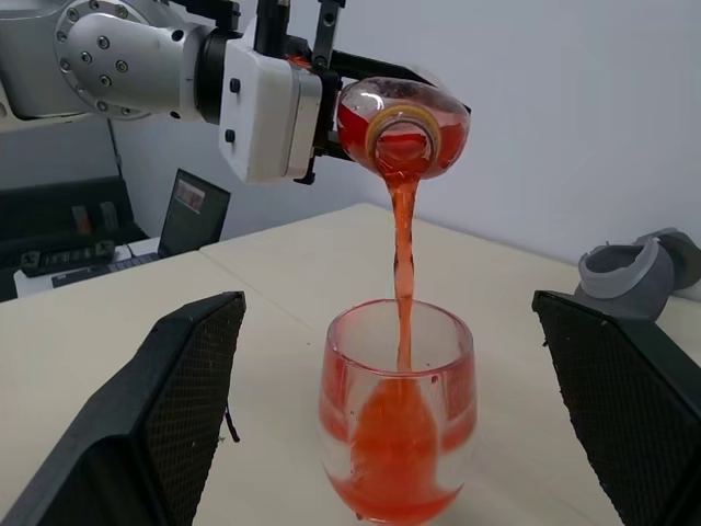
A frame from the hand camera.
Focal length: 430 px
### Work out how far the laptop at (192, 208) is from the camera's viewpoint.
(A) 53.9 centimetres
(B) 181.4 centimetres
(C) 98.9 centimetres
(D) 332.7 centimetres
(C) 98.9 centimetres

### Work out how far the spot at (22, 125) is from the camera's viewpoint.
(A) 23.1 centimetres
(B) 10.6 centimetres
(A) 23.1 centimetres

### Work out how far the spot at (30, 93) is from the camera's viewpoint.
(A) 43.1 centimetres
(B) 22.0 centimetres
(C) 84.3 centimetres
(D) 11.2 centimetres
(B) 22.0 centimetres

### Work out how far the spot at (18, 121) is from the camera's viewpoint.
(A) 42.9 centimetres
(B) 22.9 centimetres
(B) 22.9 centimetres

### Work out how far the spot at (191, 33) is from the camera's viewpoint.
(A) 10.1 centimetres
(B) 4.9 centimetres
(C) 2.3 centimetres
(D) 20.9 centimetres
(D) 20.9 centimetres

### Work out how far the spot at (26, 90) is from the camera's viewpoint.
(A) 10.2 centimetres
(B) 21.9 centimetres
(B) 21.9 centimetres

